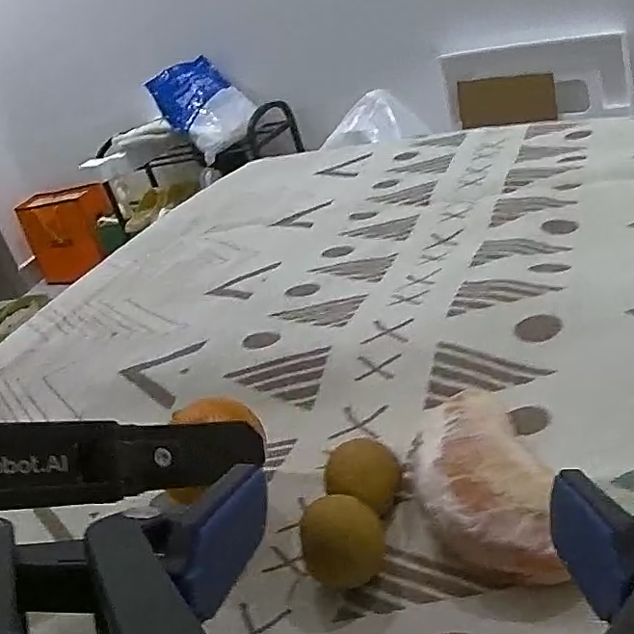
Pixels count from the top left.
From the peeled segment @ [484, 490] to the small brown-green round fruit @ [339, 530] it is 4.3 cm.
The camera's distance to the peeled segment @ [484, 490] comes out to 20.2 cm.
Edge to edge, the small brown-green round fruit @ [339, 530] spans 2.4 cm.
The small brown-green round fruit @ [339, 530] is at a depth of 19.9 cm.
